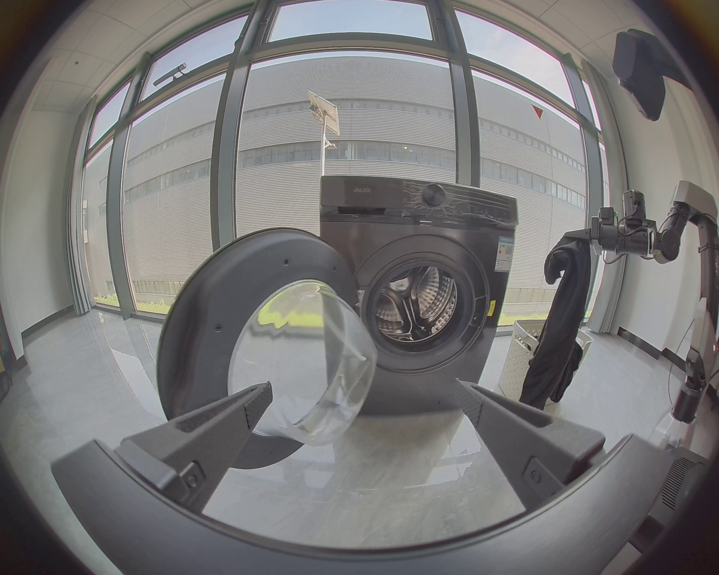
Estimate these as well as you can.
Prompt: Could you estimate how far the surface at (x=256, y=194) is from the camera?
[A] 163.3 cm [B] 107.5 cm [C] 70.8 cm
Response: B

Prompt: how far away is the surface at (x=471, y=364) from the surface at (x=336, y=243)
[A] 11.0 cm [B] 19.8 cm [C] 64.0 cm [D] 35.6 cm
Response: C

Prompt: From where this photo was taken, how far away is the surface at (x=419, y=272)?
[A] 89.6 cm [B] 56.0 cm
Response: B

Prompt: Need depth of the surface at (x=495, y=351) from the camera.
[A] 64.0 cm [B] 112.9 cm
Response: B

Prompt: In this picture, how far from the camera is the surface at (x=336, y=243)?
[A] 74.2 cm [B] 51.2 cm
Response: B

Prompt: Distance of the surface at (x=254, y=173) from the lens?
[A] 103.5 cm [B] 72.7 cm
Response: A

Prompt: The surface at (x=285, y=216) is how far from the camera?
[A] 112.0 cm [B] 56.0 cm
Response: A

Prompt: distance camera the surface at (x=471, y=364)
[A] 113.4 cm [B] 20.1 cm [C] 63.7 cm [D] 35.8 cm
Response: C

